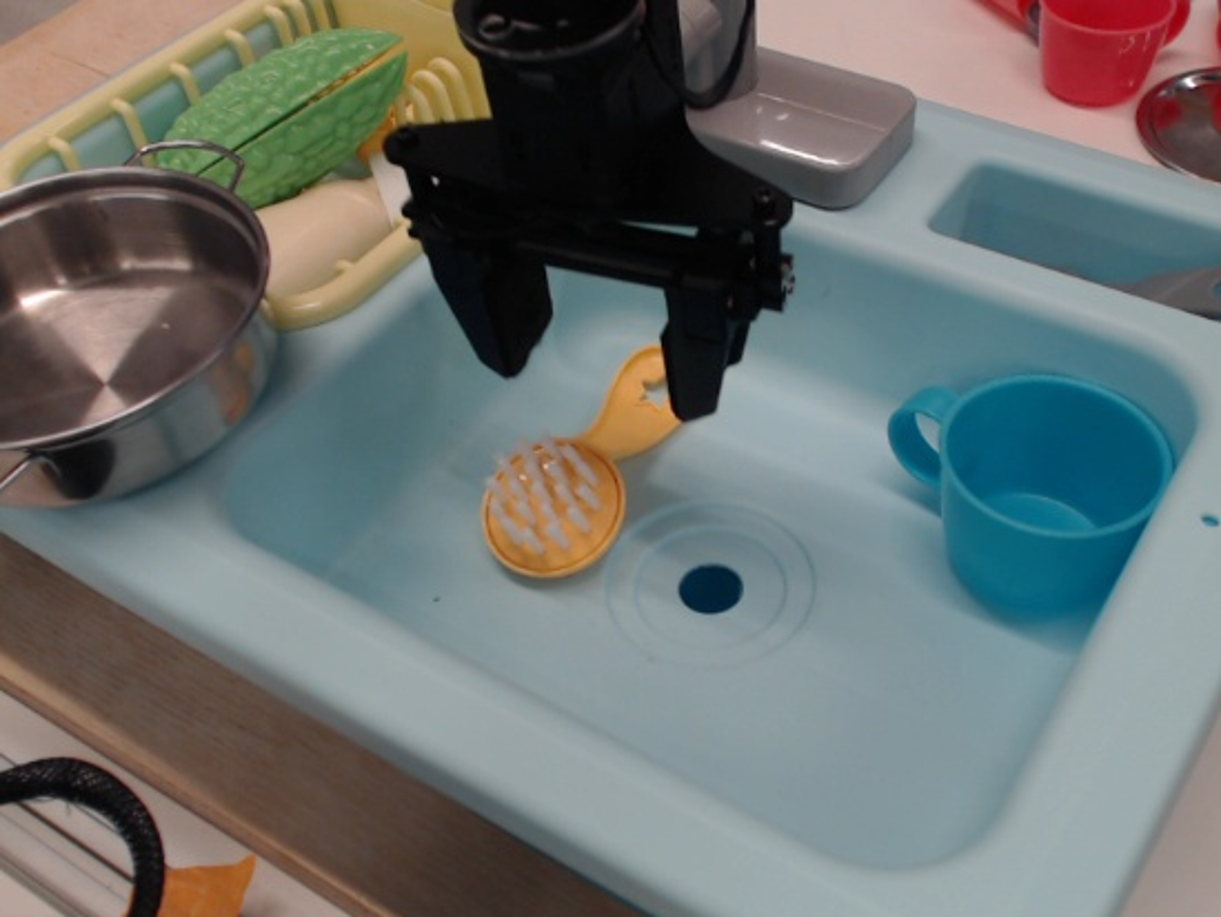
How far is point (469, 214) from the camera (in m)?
0.330
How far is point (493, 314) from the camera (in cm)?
34.6
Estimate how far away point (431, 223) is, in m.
0.329
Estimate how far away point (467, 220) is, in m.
0.330
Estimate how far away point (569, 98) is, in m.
0.283
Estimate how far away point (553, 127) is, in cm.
29.1
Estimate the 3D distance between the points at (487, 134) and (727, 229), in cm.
6.8
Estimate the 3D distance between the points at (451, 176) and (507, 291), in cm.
4.1
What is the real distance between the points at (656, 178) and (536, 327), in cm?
7.7
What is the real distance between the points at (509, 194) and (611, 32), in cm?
5.6
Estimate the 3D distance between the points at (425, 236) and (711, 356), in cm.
7.7
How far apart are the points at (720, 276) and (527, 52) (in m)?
0.069
